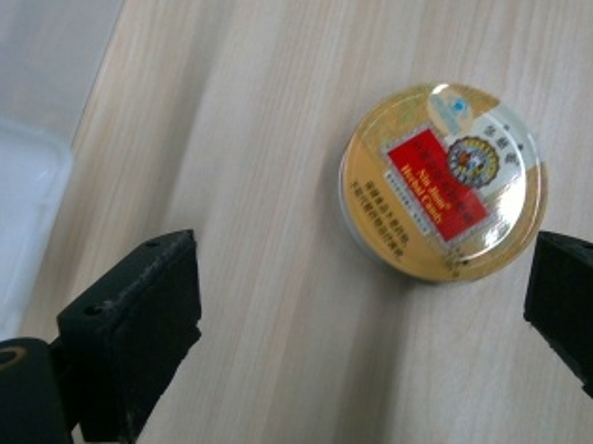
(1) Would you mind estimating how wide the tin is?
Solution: Something like 71 mm.
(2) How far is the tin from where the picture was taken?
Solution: Maybe 139 mm.
